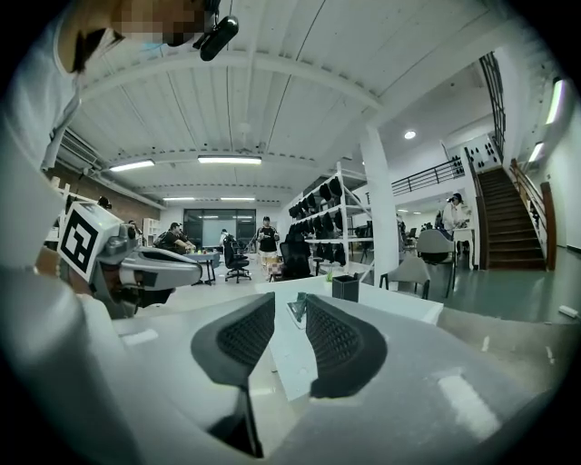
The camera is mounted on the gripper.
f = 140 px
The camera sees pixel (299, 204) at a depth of 2.7 m.
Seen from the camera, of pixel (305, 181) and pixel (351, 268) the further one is pixel (305, 181).
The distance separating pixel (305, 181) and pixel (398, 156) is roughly 5.2 m.
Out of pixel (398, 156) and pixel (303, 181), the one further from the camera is pixel (398, 156).
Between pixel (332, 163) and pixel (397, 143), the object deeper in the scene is pixel (397, 143).
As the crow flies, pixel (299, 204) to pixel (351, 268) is 1.5 m.
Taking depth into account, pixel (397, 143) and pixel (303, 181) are 5.1 m apart.
